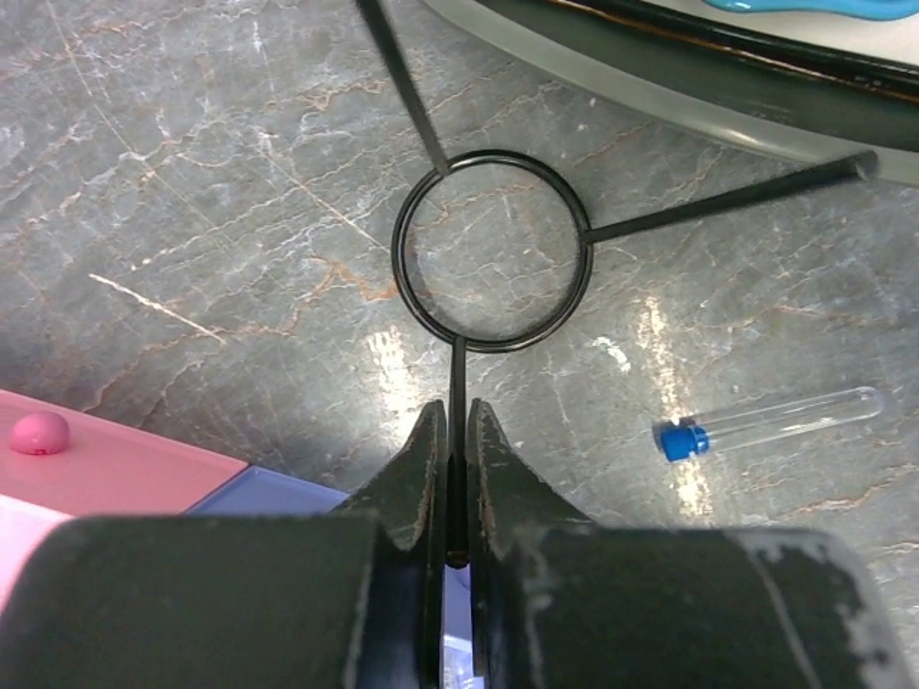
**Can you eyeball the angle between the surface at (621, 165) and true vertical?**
90 deg.

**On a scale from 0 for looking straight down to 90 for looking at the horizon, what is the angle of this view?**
9 deg.

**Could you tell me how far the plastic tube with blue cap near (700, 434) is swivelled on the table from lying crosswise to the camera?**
12 deg.

